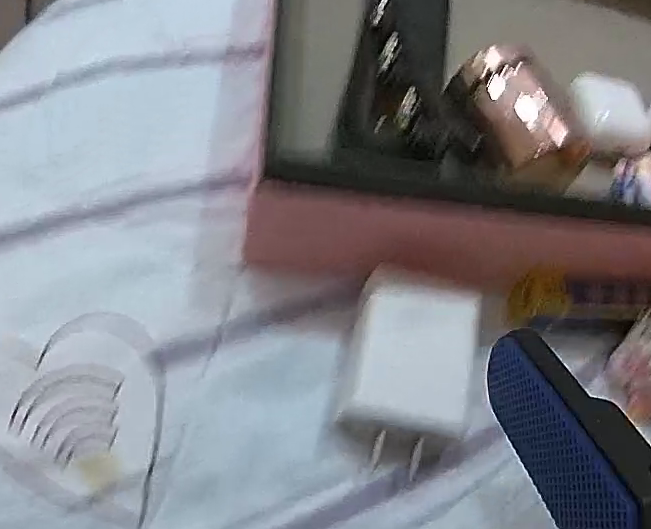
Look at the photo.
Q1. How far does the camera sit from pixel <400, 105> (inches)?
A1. 9.4 inches

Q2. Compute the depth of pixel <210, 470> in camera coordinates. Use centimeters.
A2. 17.8 centimeters

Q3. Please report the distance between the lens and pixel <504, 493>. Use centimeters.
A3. 19.3 centimeters

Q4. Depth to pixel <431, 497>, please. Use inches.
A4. 7.4 inches

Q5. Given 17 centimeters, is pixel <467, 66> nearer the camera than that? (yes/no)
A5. no

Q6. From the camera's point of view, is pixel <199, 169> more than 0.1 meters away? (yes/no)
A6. yes

